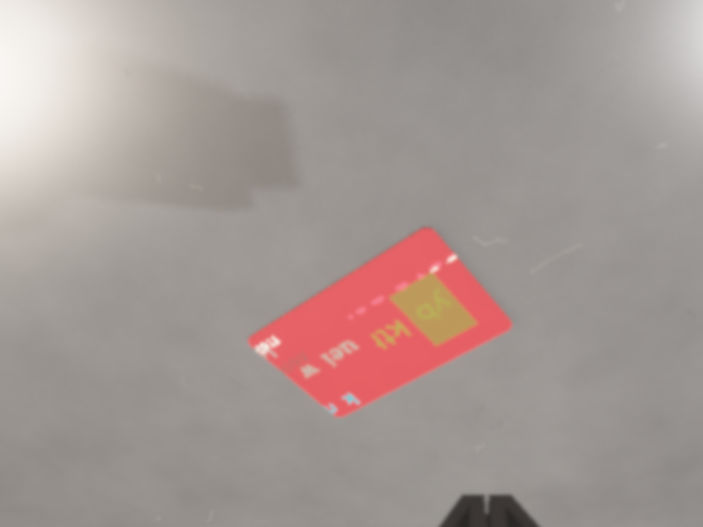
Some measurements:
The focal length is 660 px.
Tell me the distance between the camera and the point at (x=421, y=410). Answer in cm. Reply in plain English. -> That's 26.6 centimetres.
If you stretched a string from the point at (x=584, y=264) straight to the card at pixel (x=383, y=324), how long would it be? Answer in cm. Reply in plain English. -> About 7.5 centimetres apart.
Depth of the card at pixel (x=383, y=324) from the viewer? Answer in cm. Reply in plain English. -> About 24.0 centimetres.
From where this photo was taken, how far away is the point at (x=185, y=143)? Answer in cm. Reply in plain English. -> 20.8 centimetres, roughly.
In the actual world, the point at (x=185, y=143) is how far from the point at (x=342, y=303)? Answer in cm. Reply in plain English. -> Just about 7.5 centimetres.
